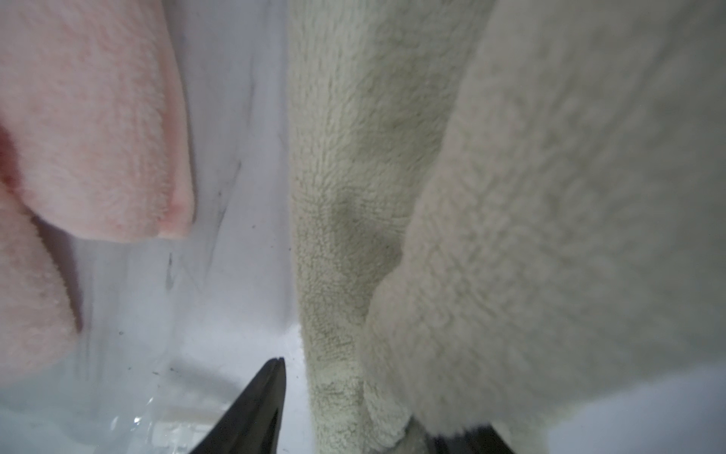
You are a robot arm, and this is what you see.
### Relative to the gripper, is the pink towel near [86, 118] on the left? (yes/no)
yes

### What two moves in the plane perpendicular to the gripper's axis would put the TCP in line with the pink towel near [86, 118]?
left by 0.072 m / up by 0.082 m

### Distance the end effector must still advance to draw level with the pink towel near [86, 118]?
0.009 m

